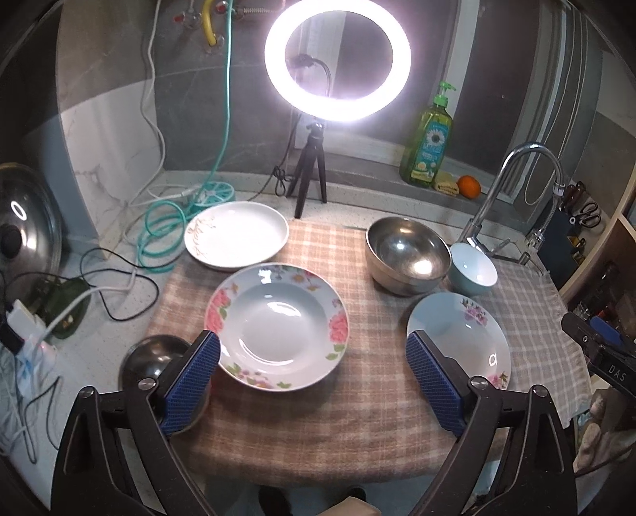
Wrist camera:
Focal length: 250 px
### dist the spot at pixel 121,372 to the white plate at 237,234? Roughly is fine. Spell it out.
Thirty-one centimetres.

### distance from camera to the small steel bowl at 153,359? Roughly is fine. Spell it out.
Twenty-one centimetres.

### Locate the tripod with one point.
314,147

### The spot at pixel 334,431 closer than the spot at pixel 380,351?
Yep.

### Is the spot at pixel 258,445 more than 10 centimetres from where the picture was taken?
Yep.

### Find the pink-flowered deep plate and give the pixel.
277,326

